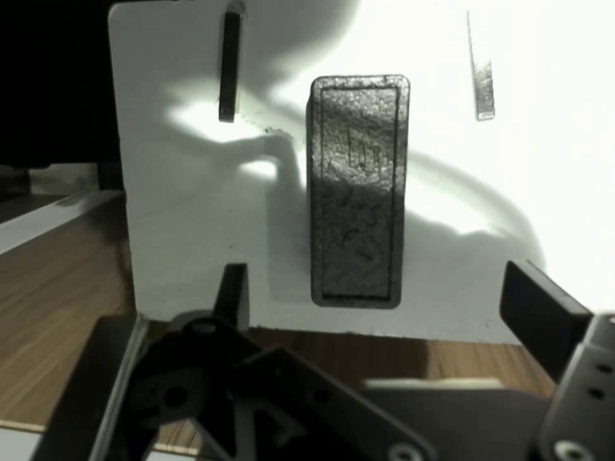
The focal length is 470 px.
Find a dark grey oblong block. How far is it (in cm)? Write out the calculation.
Pixel: (357, 193)
Edges: (351, 307), (359, 76)
Size in the image = √((359 − 351)² + (307 − 76)²) = 231 px
Physical size ≈ 13.2 cm
Depth = focal length × physical size ÷ size in the image = 470 × 13.2 ÷ 231 = 26.9 cm
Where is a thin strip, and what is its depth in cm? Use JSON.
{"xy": [230, 67], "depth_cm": 27.9}
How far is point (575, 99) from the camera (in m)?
0.24
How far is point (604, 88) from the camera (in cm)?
24.0
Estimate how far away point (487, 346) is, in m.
0.59
